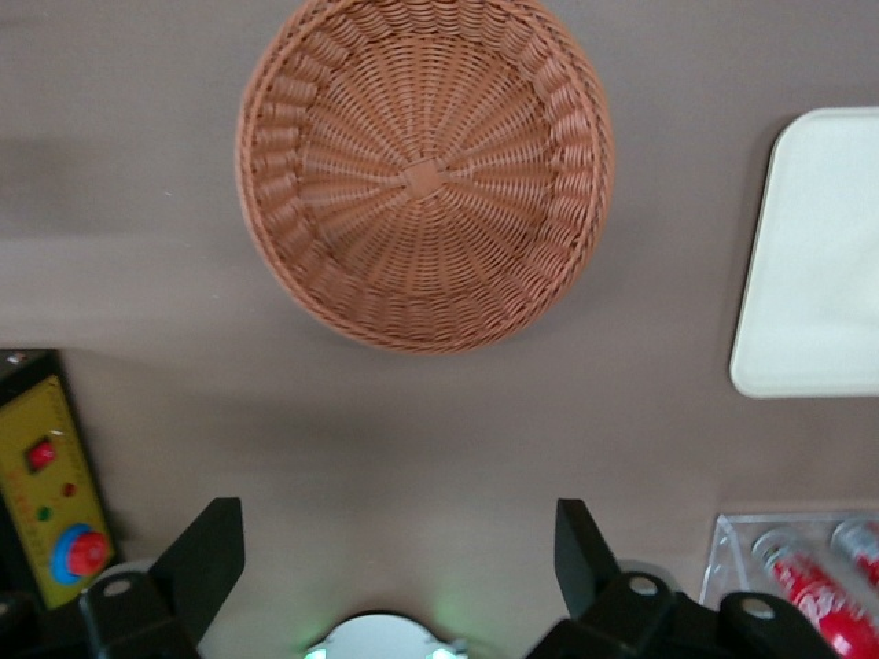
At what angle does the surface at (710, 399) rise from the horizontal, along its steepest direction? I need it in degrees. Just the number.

0

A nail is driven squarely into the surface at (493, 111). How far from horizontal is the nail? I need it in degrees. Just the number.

85

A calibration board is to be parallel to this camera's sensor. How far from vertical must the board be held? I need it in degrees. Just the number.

69

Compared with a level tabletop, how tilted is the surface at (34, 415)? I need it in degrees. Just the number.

89

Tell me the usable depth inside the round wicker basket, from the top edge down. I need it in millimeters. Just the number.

51

